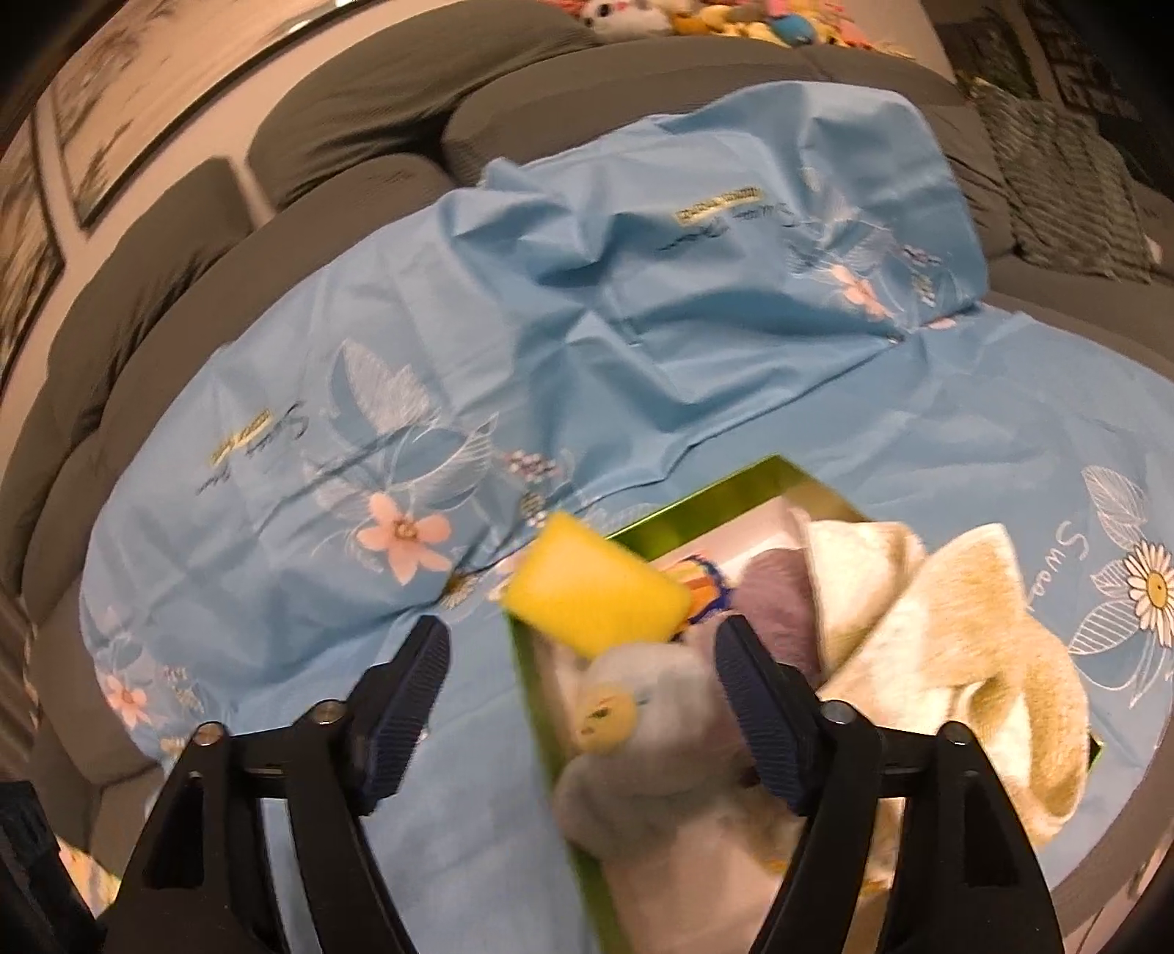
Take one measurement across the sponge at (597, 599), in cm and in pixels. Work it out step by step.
Real size ≈ 6.2 cm
Edges: (570, 648), (627, 548)
Size in the image = √((627 − 570)² + (648 − 548)²) = 115 px
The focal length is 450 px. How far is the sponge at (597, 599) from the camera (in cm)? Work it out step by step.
Depth = focal length × real size ÷ size in the image = 450 × 6.2 ÷ 115 = 24.3 cm
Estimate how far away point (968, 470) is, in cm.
25.1
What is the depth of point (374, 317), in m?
0.337
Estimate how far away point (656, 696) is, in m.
0.157
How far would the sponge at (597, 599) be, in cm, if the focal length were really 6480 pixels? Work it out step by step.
Depth = focal length × real size ÷ size in the image = 6480 × 6.2 ÷ 115 = 349.4 cm
